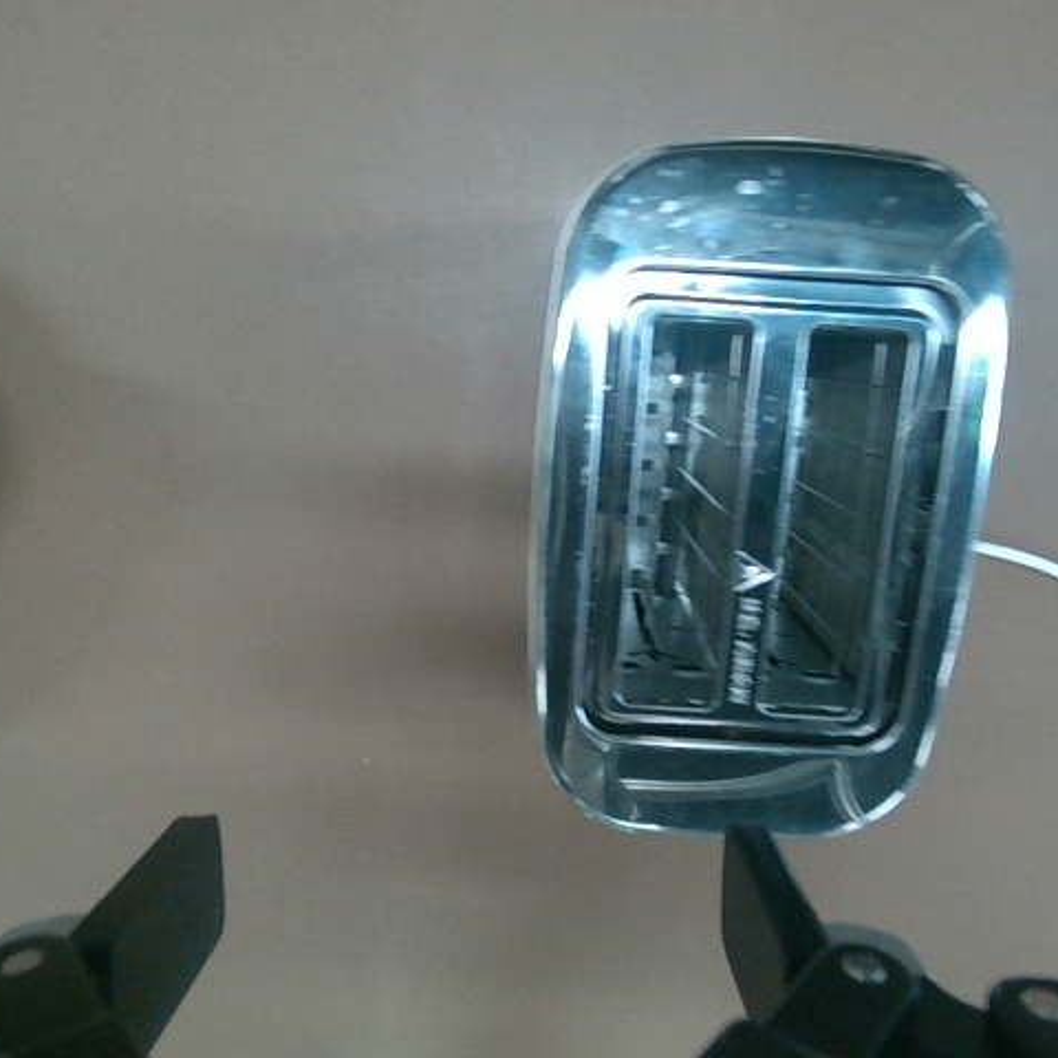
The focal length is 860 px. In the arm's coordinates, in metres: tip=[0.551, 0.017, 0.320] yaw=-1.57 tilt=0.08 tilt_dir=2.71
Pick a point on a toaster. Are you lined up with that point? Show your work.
Toaster: at (772, 554)
Going straight down, the gripper lands at: (531, 527)
Gap right in the picture: about 0.091 m
Gap up in the picture: about 0.024 m (measured parallel to the ground, though from here the point appears below the landing spot)
Picture right, in the arm's axes = (cos(yaw), sin(yaw)) = (cos(-1.57), sin(-1.57)) = (0.001, -1.000)
Picture up, in the arm's axes = (-sin(yaw), cos(yaw)) = (1.000, 0.001)
Move = gap right * picture right + gap up * picture up = 0.091 * (0.001, -1.000) + 0.024 * (1.000, 0.001) = (0.024, -0.091) m
Target = tip + move = (0.551, 0.017) + (0.024, -0.091) = (0.575, -0.074) m
Length of the move = sqrt(0.024^2 + (-0.091)^2) = 0.094 m
Lined up (within 0.02 m)? 0.094 >= 0.02, so no
